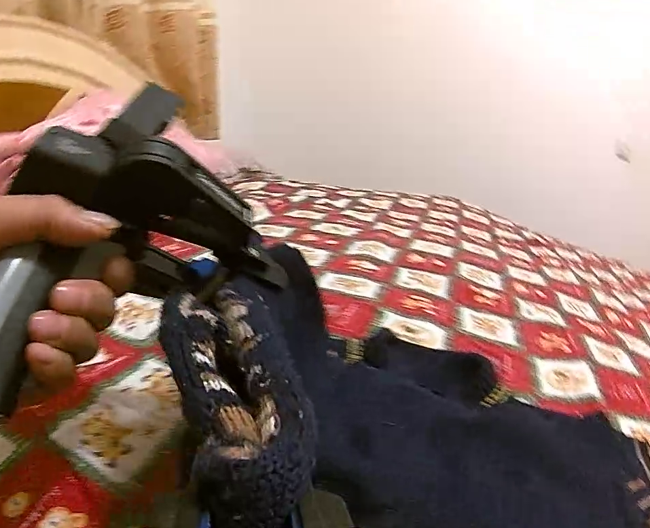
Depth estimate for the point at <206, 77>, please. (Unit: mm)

about 1588 mm

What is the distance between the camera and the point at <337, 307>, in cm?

about 46.9 cm

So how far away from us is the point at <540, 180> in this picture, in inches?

about 73.3 in

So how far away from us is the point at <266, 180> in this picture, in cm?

about 131.8 cm

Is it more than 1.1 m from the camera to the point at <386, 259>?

no

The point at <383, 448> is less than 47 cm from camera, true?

yes

